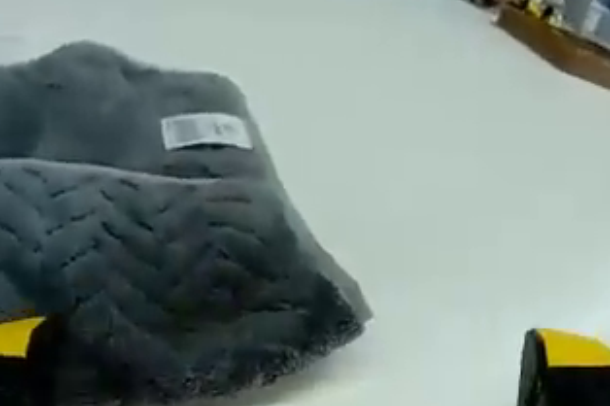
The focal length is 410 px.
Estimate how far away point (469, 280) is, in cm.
18.6
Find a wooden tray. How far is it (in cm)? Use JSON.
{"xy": [577, 57], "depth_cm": 63.5}
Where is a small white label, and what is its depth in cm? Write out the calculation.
Location: (185, 131)
Edges: (162, 131), (247, 131)
Span in pixels = 247 - 162 = 85 px
Actual span ≈ 4.9 cm
Depth = focal length * actual span / span in pixels = 410 * 4.9 / 85 = 23.6 cm
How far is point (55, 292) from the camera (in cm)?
12.2
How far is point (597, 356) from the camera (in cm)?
6.9
